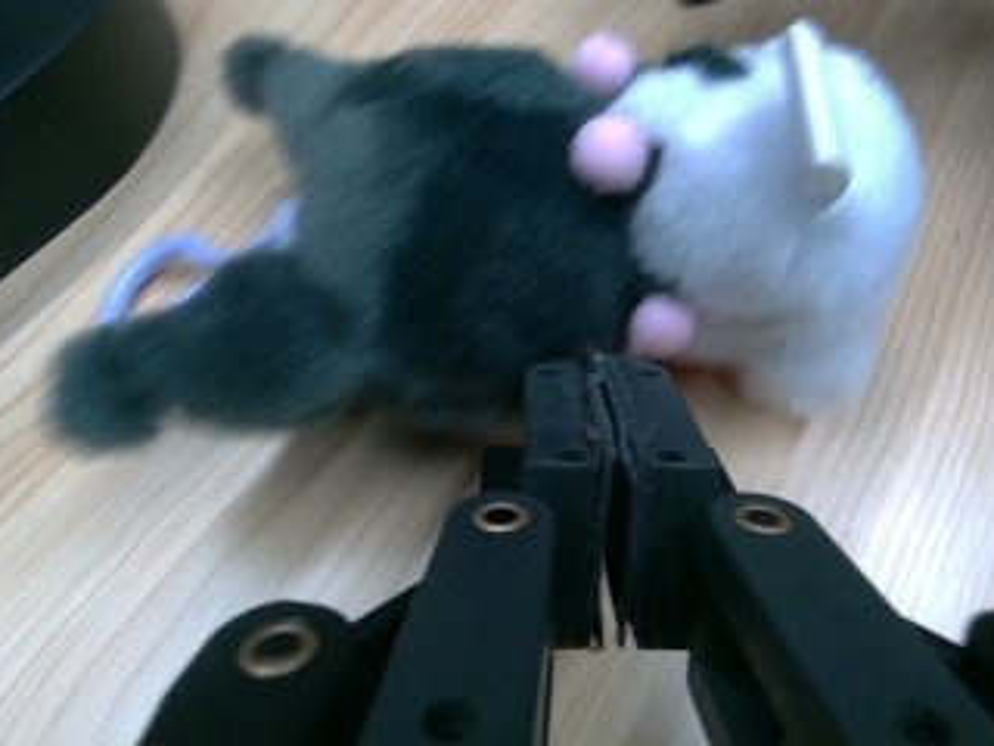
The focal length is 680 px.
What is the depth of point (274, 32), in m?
0.190
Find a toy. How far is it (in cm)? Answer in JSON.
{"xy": [778, 209], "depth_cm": 9.4}
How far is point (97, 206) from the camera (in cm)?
15.8
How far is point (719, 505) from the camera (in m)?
0.070
